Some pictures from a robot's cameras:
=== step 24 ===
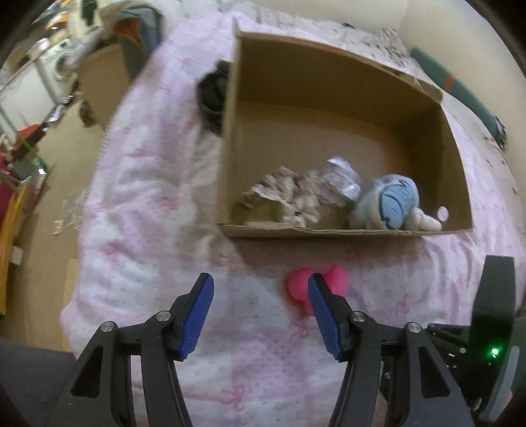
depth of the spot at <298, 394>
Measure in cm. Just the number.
12.6
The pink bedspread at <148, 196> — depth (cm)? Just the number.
19.2
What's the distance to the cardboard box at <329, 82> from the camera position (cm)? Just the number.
18.5
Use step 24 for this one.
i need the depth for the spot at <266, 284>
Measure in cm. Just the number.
17.3
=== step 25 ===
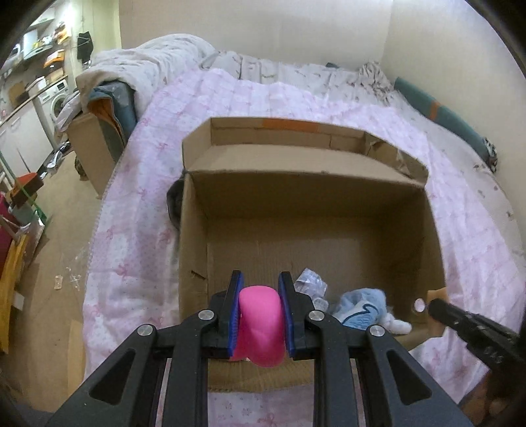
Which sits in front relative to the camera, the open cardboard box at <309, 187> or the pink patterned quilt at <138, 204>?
open cardboard box
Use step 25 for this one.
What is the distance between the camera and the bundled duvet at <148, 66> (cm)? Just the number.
35.2
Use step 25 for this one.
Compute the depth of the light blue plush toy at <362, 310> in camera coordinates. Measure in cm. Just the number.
17.0
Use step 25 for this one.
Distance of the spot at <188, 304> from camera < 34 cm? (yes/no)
yes
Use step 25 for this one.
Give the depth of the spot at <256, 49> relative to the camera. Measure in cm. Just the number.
108.0
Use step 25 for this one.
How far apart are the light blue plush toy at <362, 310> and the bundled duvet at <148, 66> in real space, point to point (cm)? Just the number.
66.9
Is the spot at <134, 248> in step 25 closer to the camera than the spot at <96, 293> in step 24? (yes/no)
no
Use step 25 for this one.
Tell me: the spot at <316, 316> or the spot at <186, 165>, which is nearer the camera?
spot at <316, 316>
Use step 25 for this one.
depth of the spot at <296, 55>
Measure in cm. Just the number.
111.7
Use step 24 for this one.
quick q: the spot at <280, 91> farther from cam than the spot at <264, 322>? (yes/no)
yes
